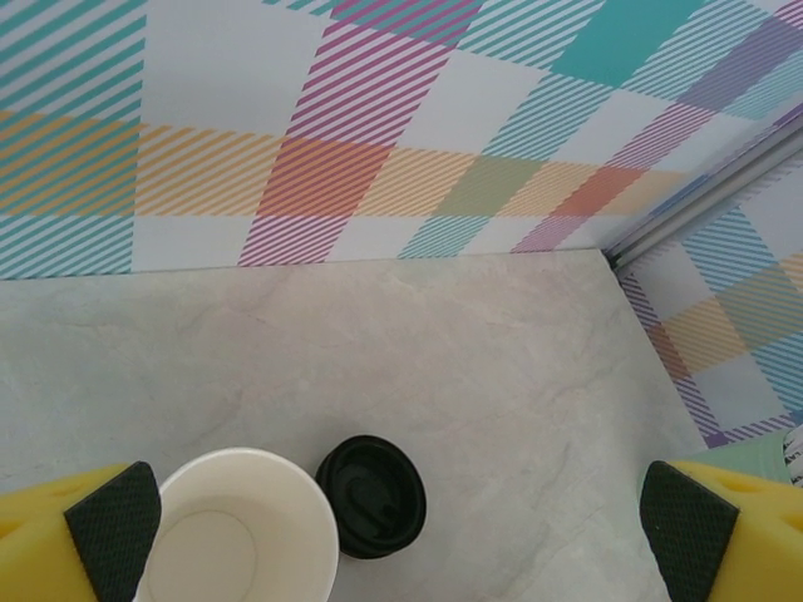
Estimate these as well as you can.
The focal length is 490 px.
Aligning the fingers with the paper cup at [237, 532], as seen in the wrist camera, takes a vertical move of 191 millimeters down.
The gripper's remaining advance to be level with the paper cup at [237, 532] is 144 millimeters.
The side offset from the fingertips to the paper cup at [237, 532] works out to 98 millimeters to the left.
